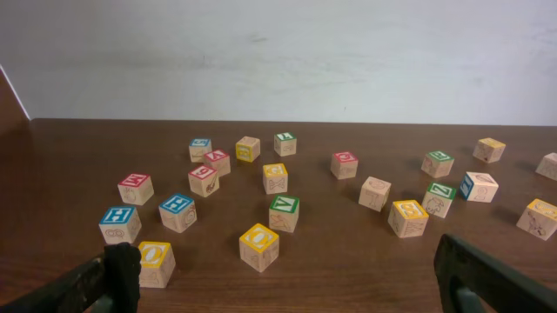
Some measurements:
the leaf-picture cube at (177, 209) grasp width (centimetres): 4.6
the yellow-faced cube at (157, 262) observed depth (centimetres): 26.3
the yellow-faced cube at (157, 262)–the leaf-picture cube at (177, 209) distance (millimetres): 79
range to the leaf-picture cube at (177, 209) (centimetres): 33.3
